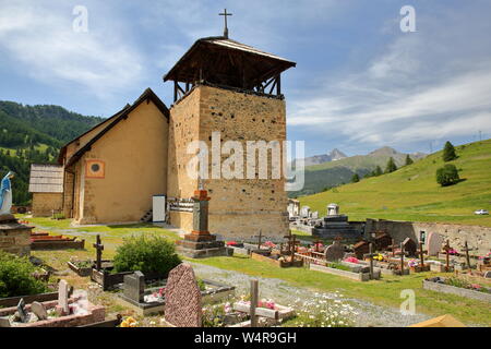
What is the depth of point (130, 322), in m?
5.635
